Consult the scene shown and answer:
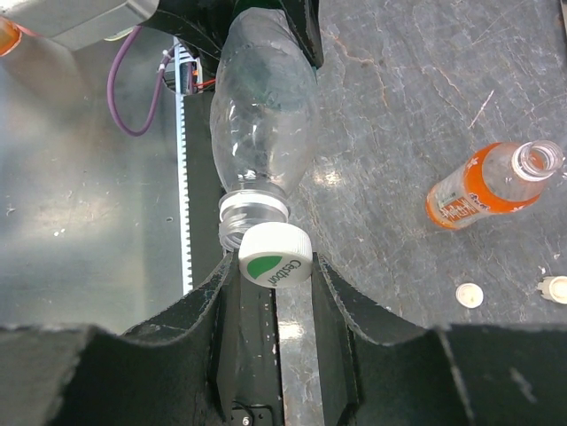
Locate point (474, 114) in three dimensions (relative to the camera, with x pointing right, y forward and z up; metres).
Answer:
(0.271, 0.484, 0.140)

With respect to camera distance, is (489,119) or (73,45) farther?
(489,119)

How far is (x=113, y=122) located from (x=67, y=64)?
14.5cm

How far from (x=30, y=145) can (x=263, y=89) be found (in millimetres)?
573

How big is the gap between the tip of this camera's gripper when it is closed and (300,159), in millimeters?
55

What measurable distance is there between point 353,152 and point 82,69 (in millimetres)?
472

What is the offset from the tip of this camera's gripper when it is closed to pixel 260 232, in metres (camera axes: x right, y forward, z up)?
(-0.007, -0.014, 0.014)

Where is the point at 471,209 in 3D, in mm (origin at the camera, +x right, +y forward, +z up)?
(192, 347, 5)

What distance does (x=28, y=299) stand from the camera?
1.731 feet

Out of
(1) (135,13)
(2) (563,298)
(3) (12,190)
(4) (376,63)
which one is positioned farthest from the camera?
(3) (12,190)

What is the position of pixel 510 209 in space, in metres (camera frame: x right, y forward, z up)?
(0.203, 0.305, 0.004)

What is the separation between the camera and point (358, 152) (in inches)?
19.60

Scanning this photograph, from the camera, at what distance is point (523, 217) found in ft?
1.49

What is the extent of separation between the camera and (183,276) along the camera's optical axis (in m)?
0.50

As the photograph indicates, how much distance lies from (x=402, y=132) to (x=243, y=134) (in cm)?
39.1

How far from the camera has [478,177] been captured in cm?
30.5

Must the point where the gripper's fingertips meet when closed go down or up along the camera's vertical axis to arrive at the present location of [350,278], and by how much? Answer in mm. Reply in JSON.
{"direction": "down", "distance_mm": 67}

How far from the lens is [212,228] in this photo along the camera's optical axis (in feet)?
1.67

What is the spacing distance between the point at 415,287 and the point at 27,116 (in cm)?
67.3

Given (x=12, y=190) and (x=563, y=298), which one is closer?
(x=563, y=298)

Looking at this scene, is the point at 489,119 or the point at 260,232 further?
the point at 489,119

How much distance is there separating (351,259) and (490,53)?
35.8 cm

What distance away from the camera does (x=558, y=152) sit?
0.26 meters

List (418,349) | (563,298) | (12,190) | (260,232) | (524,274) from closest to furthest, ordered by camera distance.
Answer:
(418,349) < (260,232) < (563,298) < (524,274) < (12,190)

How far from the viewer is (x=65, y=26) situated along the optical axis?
4.01 inches

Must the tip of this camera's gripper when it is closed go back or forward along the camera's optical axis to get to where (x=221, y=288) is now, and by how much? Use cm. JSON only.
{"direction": "back", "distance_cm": 4.6}

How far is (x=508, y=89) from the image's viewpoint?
48.3 cm
